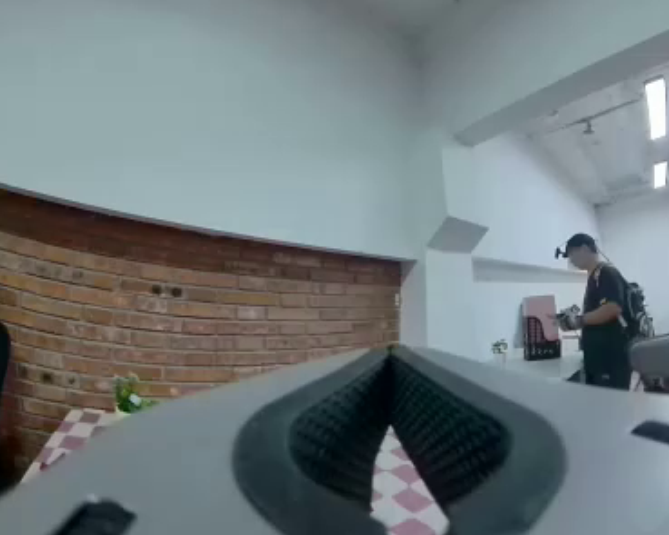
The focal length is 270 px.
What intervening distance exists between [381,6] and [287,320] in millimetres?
2042

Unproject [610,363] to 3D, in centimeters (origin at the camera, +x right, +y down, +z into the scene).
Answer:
(146.6, 62.1, 104.7)

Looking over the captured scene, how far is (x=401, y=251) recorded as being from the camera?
1343 mm

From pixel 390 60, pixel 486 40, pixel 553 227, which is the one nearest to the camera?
pixel 486 40

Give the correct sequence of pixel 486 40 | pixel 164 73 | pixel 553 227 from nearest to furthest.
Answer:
1. pixel 164 73
2. pixel 486 40
3. pixel 553 227

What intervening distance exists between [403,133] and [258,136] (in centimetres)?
85.7

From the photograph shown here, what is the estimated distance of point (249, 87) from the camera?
3.225 feet

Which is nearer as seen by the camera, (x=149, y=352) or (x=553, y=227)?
(x=149, y=352)

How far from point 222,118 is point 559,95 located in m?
1.51

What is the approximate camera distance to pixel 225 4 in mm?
904

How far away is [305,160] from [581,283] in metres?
4.61

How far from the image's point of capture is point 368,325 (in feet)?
4.52

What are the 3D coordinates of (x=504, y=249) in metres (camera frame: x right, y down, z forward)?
(1.281, -0.102, 1.816)

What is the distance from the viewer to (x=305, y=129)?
3.639 ft

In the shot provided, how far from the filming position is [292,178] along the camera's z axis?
107.6cm

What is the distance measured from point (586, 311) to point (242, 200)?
186.7 cm

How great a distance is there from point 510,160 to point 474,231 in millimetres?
1398

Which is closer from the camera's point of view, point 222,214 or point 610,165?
point 222,214

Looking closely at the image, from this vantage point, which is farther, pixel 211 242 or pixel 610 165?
pixel 610 165

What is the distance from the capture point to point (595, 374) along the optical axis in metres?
1.12

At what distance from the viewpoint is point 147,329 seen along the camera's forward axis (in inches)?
36.20

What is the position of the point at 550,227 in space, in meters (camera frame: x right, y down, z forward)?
(2.379, -0.367, 2.432)

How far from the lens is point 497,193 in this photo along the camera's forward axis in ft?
6.11
